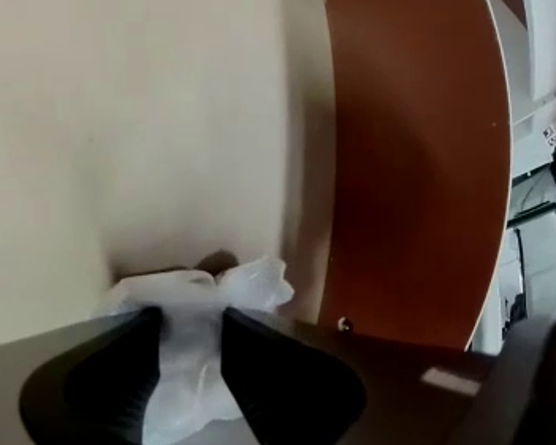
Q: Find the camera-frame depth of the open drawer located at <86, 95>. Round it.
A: Maybe 2 inches.
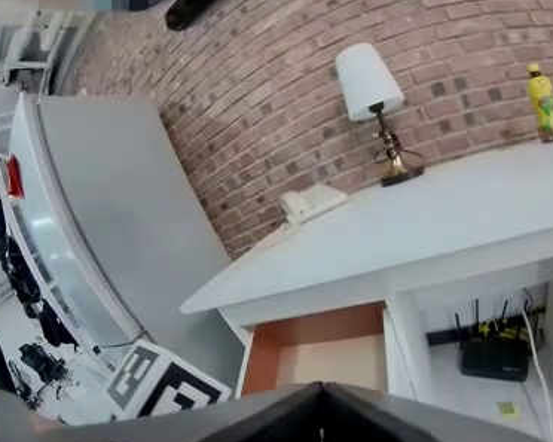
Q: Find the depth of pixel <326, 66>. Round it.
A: Maybe 27 inches.
